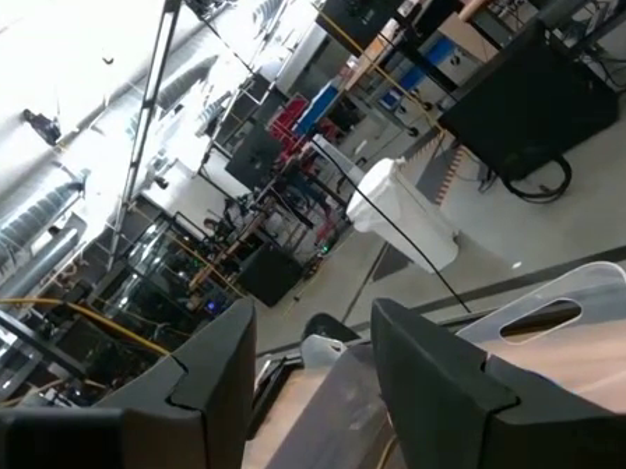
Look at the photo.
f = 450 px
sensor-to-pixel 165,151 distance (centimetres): 492
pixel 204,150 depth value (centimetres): 499
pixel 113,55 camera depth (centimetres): 401
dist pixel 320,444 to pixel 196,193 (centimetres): 479
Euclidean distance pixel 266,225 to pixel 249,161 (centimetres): 85
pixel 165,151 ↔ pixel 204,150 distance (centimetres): 43
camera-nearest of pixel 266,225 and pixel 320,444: pixel 320,444
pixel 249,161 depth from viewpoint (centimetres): 473
